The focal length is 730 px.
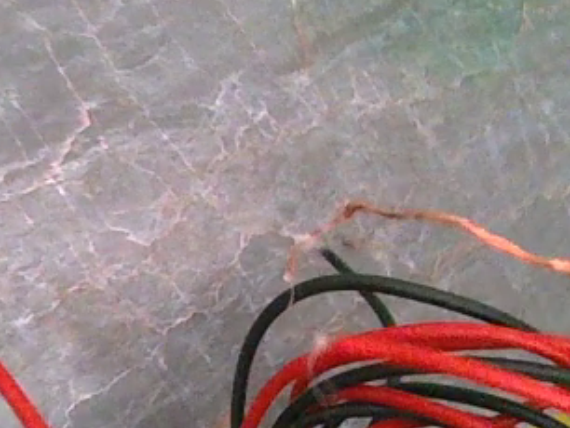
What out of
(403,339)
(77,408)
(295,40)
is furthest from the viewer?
(295,40)

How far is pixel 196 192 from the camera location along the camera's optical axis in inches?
8.48

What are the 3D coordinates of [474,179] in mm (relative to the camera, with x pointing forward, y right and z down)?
(276, 66, -12)

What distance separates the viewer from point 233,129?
0.227m

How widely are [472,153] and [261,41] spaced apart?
0.090 m

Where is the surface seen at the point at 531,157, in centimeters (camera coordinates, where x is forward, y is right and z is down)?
(29.4, 9.1, -2.0)

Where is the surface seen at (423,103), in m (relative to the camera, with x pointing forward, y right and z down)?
(0.270, 0.047, -0.038)

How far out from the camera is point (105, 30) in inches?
8.27

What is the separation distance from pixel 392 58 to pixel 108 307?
0.136 meters

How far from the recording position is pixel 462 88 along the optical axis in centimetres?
28.2

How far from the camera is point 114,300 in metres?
0.195

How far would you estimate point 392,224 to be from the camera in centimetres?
25.2

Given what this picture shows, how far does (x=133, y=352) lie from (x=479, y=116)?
0.159 m

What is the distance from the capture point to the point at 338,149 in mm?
246

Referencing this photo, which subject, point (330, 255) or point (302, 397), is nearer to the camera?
point (302, 397)

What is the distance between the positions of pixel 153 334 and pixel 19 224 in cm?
4.7

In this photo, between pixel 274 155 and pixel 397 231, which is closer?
pixel 274 155

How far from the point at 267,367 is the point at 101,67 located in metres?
0.099

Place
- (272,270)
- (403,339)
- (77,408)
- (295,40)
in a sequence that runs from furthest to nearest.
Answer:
(295,40), (272,270), (77,408), (403,339)

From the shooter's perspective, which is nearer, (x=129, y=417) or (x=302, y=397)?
(x=302, y=397)

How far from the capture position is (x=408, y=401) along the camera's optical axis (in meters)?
0.141

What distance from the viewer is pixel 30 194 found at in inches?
7.42

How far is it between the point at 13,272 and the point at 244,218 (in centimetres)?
7.2
